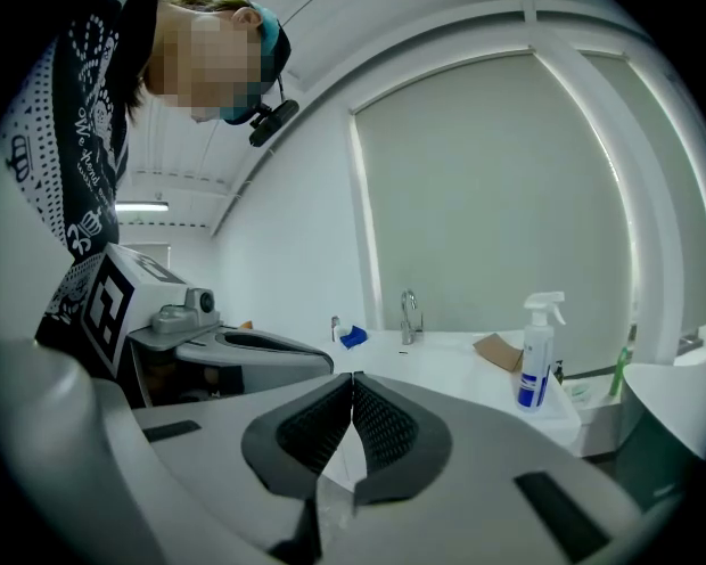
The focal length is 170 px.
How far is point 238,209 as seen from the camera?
2274 millimetres

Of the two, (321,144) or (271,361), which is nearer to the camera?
(271,361)

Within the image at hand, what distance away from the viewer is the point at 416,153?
88.0cm

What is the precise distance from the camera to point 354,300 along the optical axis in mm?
993

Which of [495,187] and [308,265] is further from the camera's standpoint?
[308,265]

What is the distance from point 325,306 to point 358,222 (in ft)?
1.941

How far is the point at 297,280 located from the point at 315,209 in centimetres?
57.0

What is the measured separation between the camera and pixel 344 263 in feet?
3.378

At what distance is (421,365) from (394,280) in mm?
549

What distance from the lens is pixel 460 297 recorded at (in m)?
0.799

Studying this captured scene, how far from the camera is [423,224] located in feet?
2.949

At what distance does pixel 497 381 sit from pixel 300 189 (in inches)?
64.51

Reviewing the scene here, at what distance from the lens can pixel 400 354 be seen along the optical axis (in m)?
0.684

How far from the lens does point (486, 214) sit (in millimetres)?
696

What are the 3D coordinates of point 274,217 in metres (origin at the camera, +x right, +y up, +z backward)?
(-0.765, 0.647, -1.541)

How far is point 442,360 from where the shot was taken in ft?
1.849

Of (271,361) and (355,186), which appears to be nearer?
(271,361)

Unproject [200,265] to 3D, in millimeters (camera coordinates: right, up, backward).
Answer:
(-3249, 380, -2946)

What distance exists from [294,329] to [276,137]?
6.478 feet

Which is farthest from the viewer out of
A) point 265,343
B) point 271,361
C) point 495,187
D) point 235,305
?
point 235,305

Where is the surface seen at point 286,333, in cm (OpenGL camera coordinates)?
(-61.6, -46.5, -147.8)

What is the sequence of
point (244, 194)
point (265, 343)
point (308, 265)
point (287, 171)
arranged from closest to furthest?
point (265, 343)
point (308, 265)
point (287, 171)
point (244, 194)

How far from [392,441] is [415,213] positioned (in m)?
1.043
